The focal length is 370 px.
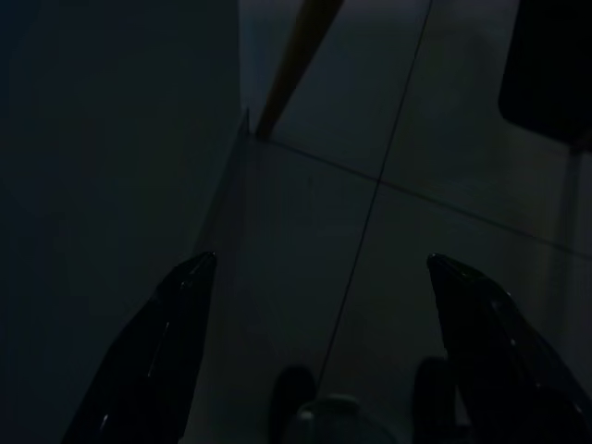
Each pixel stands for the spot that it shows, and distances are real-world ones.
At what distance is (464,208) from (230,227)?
467 mm

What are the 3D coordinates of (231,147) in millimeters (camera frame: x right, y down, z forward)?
(-107, -126, 618)

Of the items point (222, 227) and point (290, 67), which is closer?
point (290, 67)

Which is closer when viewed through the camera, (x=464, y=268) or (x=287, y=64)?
(x=464, y=268)

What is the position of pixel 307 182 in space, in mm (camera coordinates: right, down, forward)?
(22, -76, 703)

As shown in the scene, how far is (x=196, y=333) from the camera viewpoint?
9.4 cm

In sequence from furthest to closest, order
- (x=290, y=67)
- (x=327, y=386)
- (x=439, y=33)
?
(x=439, y=33), (x=327, y=386), (x=290, y=67)

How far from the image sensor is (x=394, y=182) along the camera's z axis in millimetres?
730

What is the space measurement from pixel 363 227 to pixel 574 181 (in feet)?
1.660

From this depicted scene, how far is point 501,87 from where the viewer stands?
2.674 ft

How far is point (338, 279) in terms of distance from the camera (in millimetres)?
679

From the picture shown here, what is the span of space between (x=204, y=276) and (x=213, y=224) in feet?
1.847

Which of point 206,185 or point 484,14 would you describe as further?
point 484,14

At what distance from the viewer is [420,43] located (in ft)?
2.650

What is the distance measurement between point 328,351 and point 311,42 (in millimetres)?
498

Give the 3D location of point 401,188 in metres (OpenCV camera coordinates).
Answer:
(0.210, -0.068, 0.730)

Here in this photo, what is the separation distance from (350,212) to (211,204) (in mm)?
258

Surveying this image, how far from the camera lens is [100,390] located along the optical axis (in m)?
0.064

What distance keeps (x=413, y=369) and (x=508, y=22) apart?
0.802m

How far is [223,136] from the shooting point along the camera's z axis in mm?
655

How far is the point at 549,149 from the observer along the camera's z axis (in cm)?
81.0

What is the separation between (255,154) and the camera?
693mm

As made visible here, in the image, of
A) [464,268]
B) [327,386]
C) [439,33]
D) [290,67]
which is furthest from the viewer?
[439,33]
